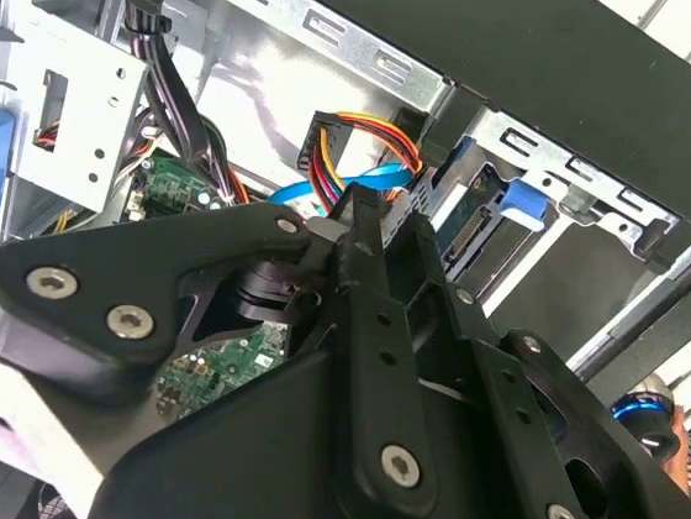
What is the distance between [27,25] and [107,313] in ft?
0.425

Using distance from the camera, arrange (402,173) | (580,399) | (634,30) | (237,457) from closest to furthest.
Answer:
(237,457)
(580,399)
(634,30)
(402,173)

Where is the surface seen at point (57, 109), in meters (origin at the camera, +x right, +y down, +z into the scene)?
(-0.101, -0.053, 0.171)

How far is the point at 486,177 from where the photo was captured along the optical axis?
0.188m

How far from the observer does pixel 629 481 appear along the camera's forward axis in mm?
89

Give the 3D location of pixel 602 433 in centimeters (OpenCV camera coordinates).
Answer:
(5.3, 3.5, 9.9)

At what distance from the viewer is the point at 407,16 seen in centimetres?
13.1

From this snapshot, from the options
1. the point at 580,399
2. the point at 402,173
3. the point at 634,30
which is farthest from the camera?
the point at 402,173

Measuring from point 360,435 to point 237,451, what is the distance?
0.016 meters

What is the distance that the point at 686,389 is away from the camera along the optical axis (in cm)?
43.4

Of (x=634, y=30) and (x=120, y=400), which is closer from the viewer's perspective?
(x=120, y=400)

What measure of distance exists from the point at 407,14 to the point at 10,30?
0.402 feet

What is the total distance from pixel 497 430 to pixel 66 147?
0.538ft

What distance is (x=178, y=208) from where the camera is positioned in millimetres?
343

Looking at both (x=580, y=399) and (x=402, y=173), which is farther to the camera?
(x=402, y=173)

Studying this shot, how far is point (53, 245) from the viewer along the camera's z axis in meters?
0.074

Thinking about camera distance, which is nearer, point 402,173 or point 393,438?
point 393,438

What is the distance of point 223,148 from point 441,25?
0.162 m

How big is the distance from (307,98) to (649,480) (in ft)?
0.918

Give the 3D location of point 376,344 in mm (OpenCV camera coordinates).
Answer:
(5, 14, 84)

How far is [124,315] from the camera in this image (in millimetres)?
70

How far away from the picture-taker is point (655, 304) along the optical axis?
18.2 cm

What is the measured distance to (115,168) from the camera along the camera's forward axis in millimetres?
174
